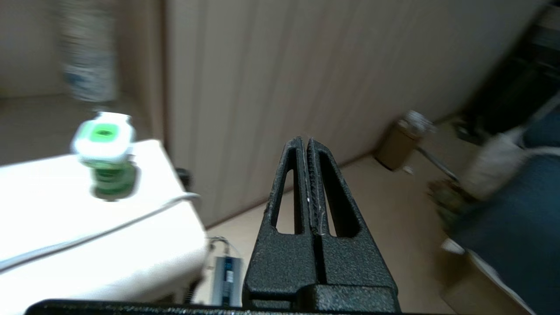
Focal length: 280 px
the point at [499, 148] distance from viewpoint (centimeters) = 127
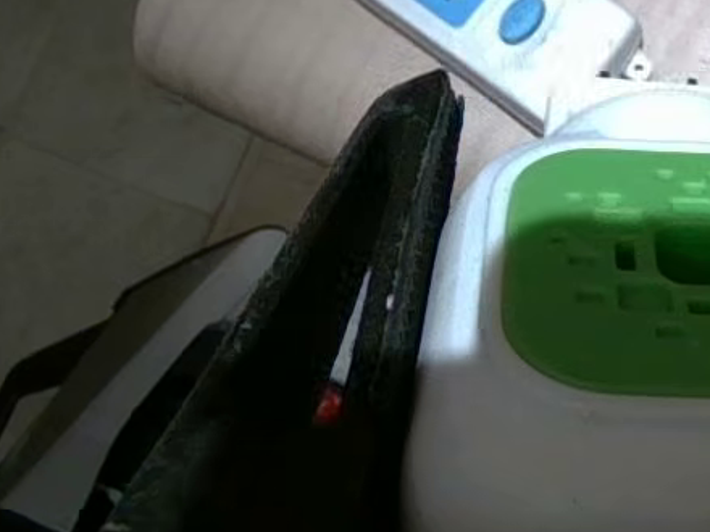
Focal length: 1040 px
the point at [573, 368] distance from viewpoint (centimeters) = 7
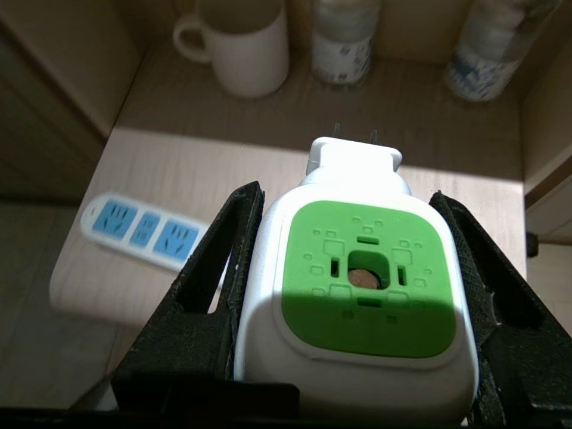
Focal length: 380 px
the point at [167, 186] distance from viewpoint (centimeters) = 42
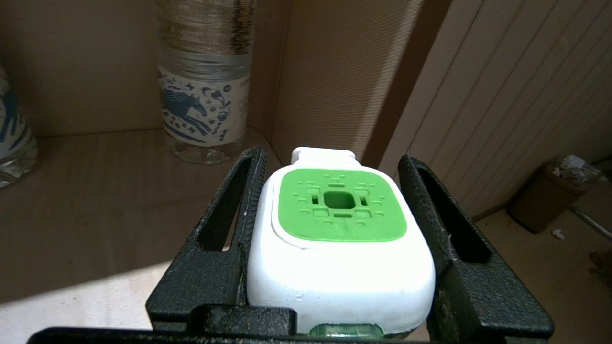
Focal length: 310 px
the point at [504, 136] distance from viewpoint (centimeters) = 88
